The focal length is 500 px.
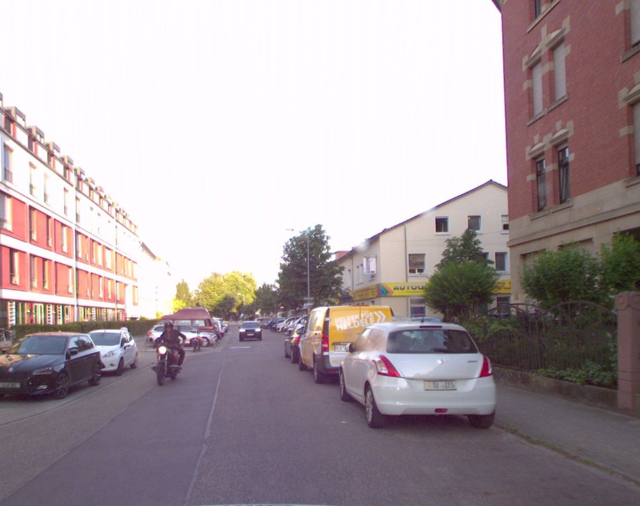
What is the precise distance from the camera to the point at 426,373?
6767 mm

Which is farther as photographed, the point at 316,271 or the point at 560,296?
the point at 316,271

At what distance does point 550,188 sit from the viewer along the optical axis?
2035 centimetres

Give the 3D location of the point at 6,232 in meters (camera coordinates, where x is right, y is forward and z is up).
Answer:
(-20.72, 30.78, 1.42)

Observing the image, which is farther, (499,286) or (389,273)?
(389,273)

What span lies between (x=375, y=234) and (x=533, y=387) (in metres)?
30.9

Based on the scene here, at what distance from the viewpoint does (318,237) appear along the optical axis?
43.6 m

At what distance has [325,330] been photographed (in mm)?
11488

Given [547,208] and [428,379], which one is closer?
[428,379]

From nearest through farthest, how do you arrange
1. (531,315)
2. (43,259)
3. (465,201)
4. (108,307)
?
(531,315), (43,259), (465,201), (108,307)

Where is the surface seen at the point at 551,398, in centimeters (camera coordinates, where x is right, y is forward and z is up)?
(389, 903, -249)

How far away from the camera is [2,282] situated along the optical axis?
29664mm

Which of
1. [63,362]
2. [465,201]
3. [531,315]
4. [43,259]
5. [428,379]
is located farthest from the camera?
[465,201]

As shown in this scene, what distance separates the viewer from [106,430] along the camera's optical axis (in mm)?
6673

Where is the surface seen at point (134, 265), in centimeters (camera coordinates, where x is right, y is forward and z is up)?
(-2662, 6829, -179)

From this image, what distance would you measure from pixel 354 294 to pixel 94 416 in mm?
42011

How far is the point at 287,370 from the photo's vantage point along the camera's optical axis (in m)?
15.0

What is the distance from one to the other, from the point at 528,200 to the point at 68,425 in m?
19.4

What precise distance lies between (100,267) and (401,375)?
51.9 meters

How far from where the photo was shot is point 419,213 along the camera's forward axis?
136 ft

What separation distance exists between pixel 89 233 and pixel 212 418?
46880 millimetres

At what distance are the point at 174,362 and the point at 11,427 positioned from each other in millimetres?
6168

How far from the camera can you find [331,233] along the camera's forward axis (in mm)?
44385
